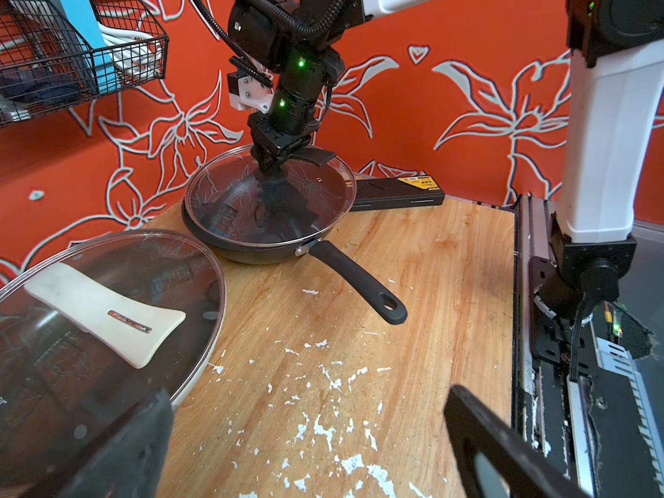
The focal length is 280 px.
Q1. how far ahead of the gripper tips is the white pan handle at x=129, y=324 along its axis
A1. 5.5 in

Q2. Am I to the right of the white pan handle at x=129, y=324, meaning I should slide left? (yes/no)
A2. Yes

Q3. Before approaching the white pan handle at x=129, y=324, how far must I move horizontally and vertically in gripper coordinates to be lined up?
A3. Left by 6.6 in; down by 3.8 in

